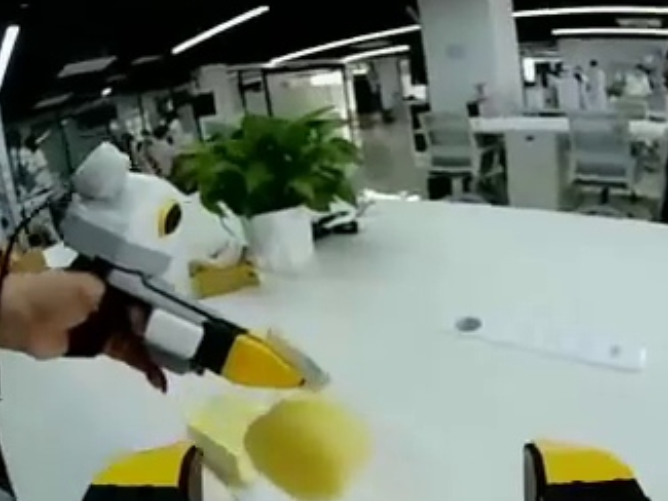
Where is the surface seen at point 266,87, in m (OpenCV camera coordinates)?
(-0.965, -2.273, 5.703)

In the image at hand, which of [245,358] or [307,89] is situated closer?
[245,358]

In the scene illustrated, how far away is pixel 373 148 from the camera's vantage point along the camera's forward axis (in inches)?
211.88

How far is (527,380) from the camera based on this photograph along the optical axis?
0.452 meters

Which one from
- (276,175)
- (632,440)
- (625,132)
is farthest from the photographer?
(625,132)

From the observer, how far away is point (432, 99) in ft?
18.140

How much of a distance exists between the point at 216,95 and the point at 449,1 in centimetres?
355.5

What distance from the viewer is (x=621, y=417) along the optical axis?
1.160 feet

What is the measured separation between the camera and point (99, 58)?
4.985 meters

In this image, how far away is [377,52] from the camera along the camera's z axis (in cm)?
553.5

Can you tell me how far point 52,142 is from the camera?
5039 millimetres

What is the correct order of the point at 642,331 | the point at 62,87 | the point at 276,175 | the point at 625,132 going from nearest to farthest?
the point at 642,331
the point at 276,175
the point at 625,132
the point at 62,87

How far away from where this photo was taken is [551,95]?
4.992 m

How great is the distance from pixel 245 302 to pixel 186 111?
5916 millimetres

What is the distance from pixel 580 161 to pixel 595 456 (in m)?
3.298

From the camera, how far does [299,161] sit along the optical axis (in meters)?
0.825

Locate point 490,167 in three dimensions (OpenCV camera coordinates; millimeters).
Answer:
(1303, -707, 3431)

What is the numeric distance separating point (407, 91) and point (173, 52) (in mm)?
3474

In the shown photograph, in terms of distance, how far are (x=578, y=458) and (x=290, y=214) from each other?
0.804 m

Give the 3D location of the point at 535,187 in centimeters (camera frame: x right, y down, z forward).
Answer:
(151.7, -48.4, 301.2)

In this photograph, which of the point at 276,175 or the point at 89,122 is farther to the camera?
the point at 89,122

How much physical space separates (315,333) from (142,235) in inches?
16.73

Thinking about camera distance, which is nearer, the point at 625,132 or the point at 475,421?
the point at 475,421
